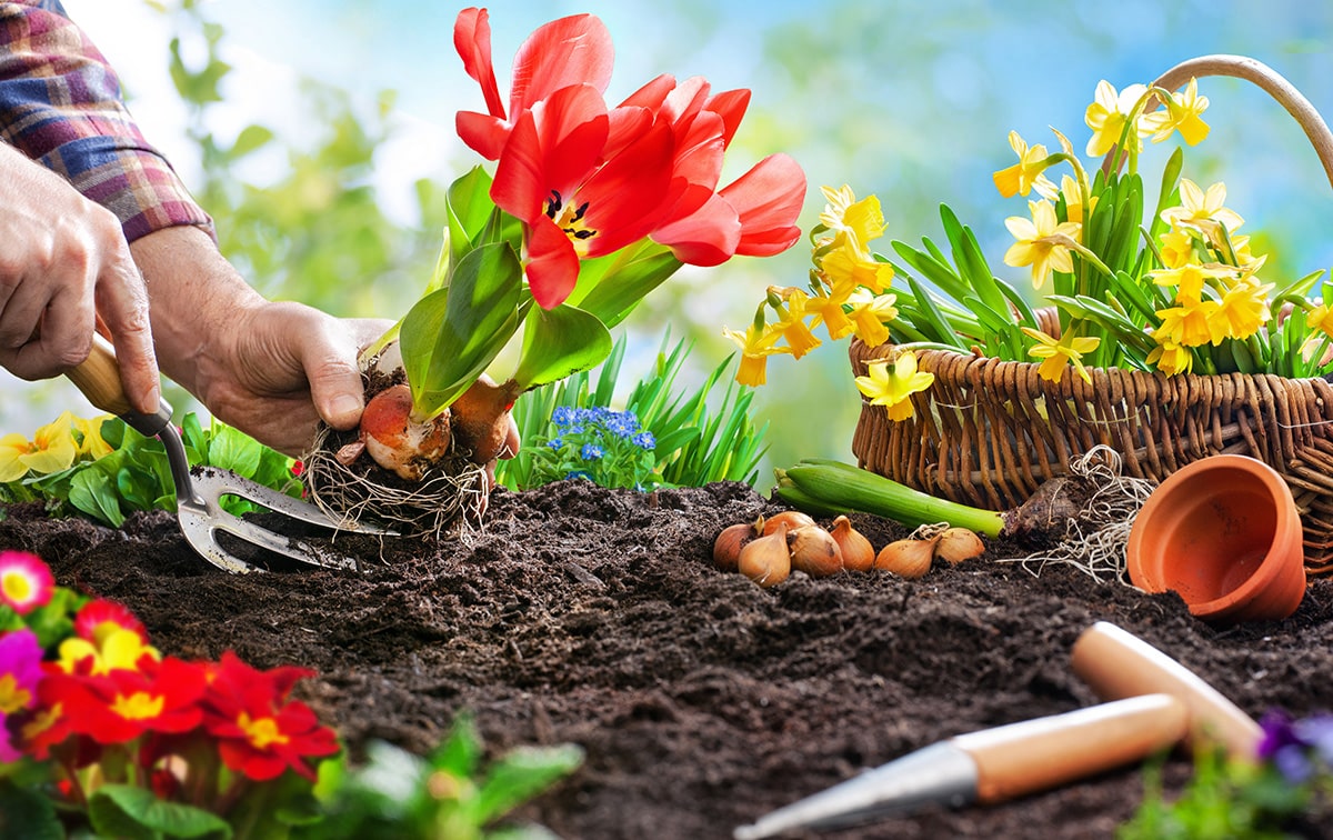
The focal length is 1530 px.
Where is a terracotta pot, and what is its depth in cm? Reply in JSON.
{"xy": [1221, 541], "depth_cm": 84.3}
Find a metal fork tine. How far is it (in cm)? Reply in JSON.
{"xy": [252, 535], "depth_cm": 89.7}
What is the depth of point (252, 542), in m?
0.903
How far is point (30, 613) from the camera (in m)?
0.633
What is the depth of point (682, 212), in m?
0.814
